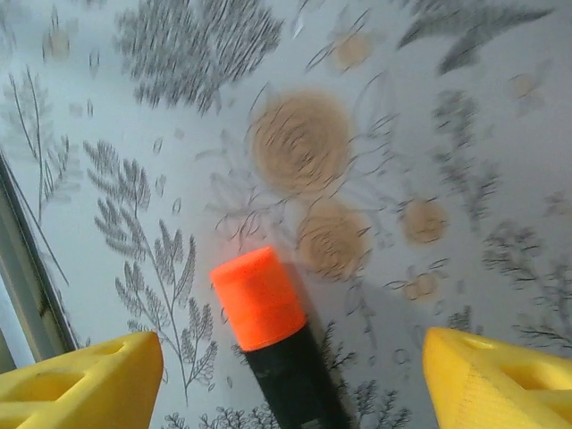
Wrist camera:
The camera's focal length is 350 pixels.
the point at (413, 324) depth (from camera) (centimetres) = 14.3
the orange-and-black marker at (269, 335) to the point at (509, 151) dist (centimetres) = 11.9
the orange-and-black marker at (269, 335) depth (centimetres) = 12.6
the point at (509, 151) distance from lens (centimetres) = 13.9
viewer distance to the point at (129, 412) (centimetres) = 7.6
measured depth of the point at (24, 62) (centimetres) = 13.2
